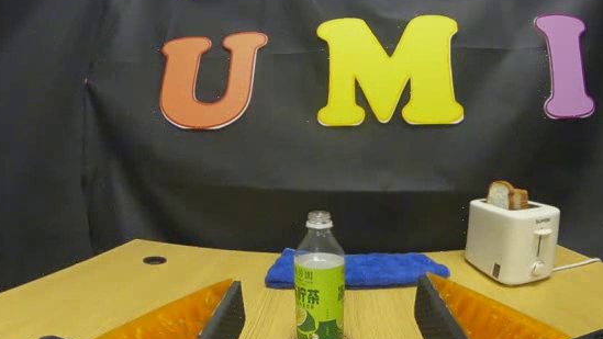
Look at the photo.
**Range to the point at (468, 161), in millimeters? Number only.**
752

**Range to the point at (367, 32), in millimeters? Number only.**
784

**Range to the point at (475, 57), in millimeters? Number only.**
739

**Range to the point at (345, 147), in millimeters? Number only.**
789

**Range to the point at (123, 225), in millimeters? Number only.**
899

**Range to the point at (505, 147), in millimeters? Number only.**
732

